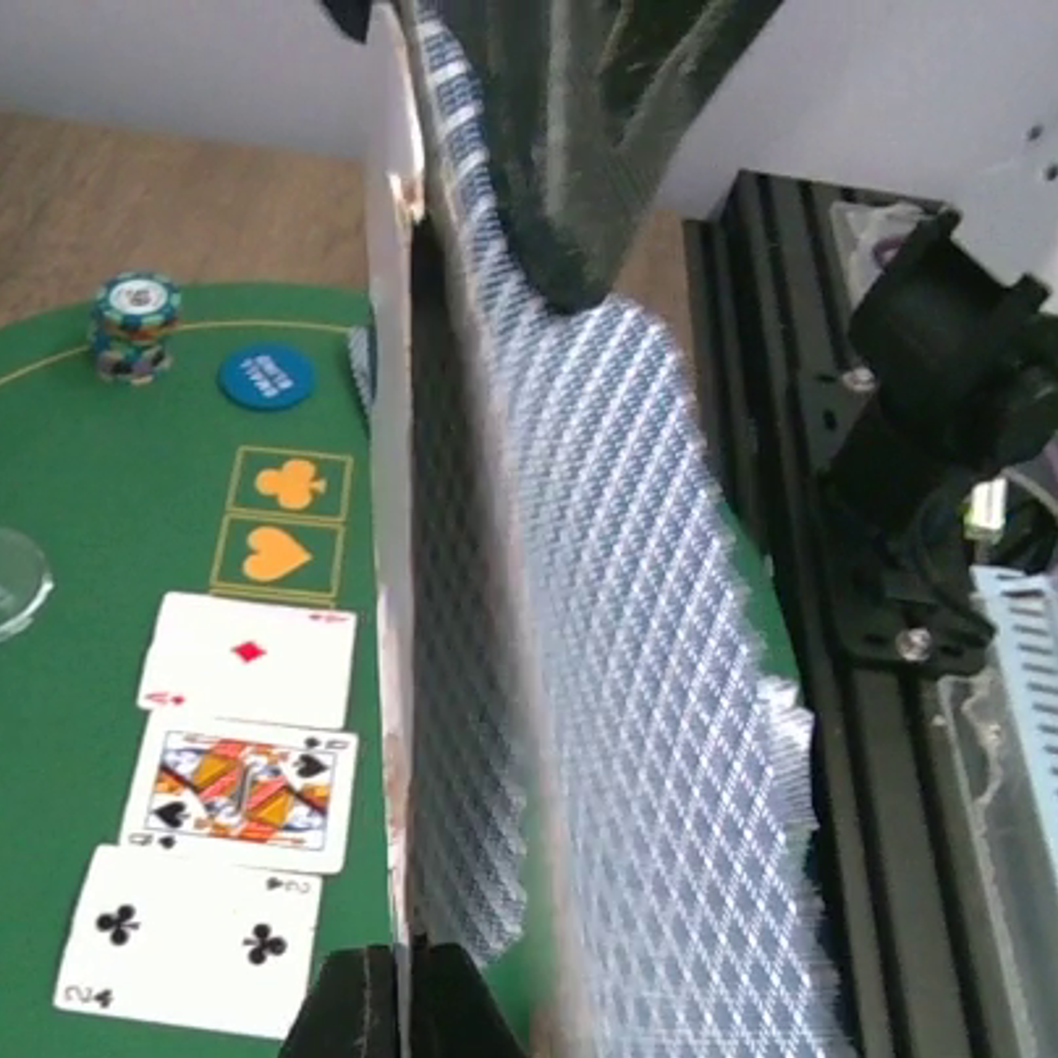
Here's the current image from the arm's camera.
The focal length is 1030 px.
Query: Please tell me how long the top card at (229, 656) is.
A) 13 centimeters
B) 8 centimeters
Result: B) 8 centimeters
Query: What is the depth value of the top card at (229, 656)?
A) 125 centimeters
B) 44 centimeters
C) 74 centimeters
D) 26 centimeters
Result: B) 44 centimeters
